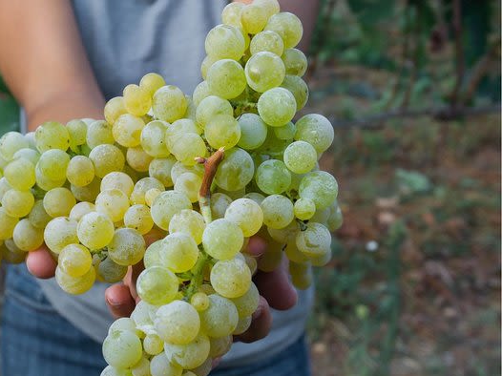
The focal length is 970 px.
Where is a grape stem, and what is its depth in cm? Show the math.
Pixel: (208, 181)
Edge pixels: (206, 223), (216, 150)
Size in the image = √((216 − 206)² + (223 − 150)²) = 74 px
True size ≈ 2.8 cm
Depth = focal length × true size ÷ size in the image = 970 × 2.8 ÷ 74 = 36.7 cm
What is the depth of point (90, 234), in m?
0.38
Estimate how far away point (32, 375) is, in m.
0.57
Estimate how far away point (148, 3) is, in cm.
54.7
